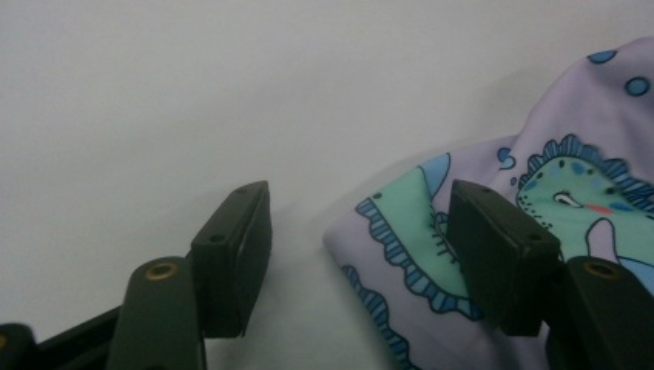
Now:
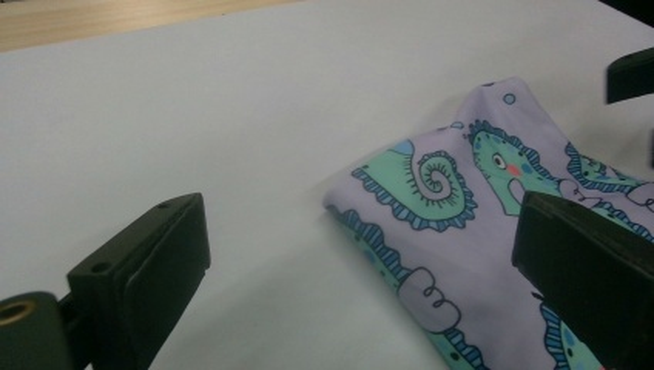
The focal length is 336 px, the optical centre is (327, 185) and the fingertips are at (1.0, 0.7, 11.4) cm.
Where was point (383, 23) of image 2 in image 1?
out of view
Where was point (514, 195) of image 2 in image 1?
[592, 247]
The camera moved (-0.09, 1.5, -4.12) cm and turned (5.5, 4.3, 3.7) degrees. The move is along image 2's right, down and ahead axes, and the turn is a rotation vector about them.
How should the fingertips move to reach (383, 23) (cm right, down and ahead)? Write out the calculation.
In image 1: out of view, so can't triangulate
Estimated depth ≈ 27.1 cm
Right of the camera = (x − centre x) × depth / focal length = (383 − 327) × 27.1 / 336 = 4.5 cm
Down from the camera = (y − centre y) × depth / focal length = (23 − 185) × 27.1 / 336 = -13.1 cm
Offset = (right, down, depth) − fingertips = (4.5, -13.1, 27.1) − (1.0, 0.7, 11.4) = (3.5, -13.8, 15.7) cm
If I closed now, would that point be between the fingertips? no
